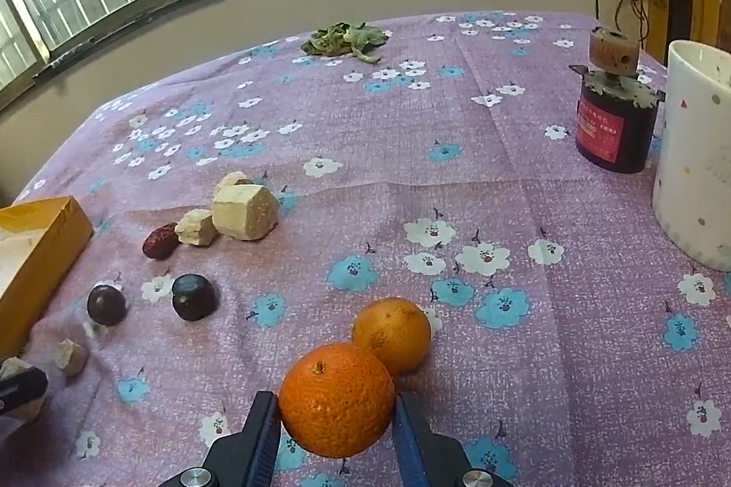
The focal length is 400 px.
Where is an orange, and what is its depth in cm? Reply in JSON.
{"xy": [339, 395], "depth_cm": 10.8}
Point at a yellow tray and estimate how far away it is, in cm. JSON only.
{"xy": [59, 229], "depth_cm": 28.2}
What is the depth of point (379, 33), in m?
0.44
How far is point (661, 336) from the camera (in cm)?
14.0
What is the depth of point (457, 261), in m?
0.20
